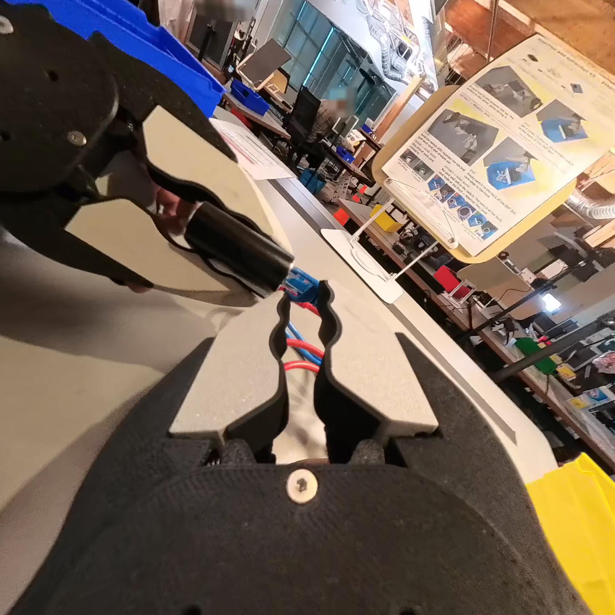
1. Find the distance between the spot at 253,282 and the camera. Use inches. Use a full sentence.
The camera sees the spot at 253,282 at a depth of 5.1 in.
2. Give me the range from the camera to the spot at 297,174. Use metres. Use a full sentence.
The camera is separated from the spot at 297,174 by 4.454 m.
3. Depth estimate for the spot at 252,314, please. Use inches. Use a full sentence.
Relative to the camera, the spot at 252,314 sits at a depth of 4.2 in.
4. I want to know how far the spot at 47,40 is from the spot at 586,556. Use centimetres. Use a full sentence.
The distance separating the spot at 47,40 and the spot at 586,556 is roughly 49.1 cm.
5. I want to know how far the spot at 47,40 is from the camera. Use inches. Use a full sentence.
Measured from the camera, the spot at 47,40 is 4.0 in away.
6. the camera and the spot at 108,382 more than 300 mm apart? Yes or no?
no
